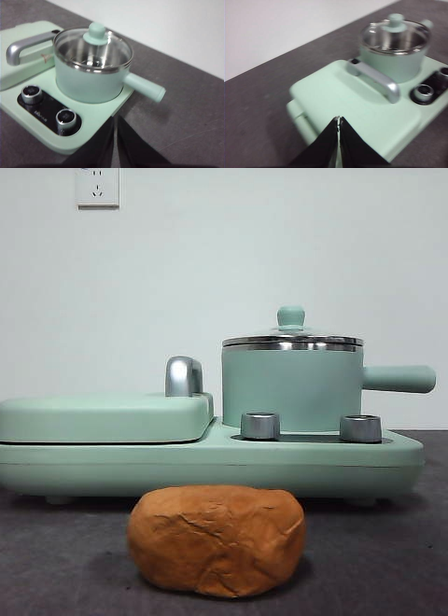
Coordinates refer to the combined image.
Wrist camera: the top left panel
After a 42 centimeters push forward along its pointing axis, is the end effector still shy of the pot handle seen at (x=144, y=87)?
[1] No [2] Yes
-> 1
Sideways move to line up with the pot handle seen at (x=144, y=87), please.
[1] left by 5.5 centimeters [2] right by 5.5 centimeters
-> 2
